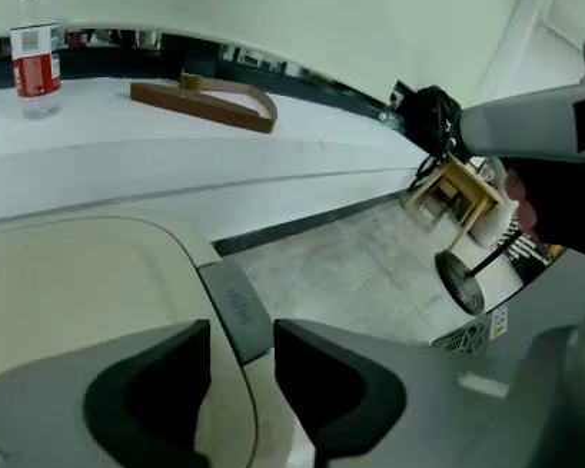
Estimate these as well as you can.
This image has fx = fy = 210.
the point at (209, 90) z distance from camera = 41.0 centimeters
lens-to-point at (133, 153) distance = 21.0 centimeters
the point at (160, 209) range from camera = 30.7 centimeters
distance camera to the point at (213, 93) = 40.8 centimeters
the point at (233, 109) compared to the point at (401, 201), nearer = The point at (233, 109)
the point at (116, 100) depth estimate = 23.5 centimeters
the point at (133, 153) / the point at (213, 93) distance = 29.7 centimeters
